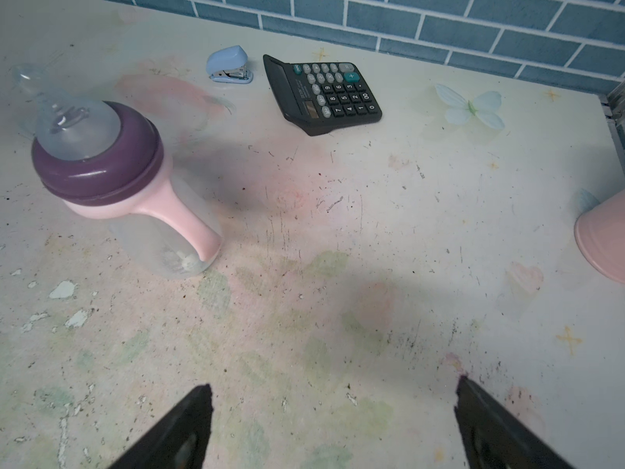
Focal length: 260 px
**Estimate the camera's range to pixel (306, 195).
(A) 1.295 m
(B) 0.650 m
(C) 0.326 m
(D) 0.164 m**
(C)

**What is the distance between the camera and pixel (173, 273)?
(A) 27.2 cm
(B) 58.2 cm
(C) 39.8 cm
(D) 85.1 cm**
(A)

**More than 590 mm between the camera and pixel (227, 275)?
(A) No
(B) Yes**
(A)

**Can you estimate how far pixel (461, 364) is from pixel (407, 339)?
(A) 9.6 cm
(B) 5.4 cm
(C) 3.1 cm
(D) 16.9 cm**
(B)

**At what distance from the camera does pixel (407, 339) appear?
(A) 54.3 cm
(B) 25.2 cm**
(B)

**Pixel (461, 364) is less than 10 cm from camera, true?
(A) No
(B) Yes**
(A)

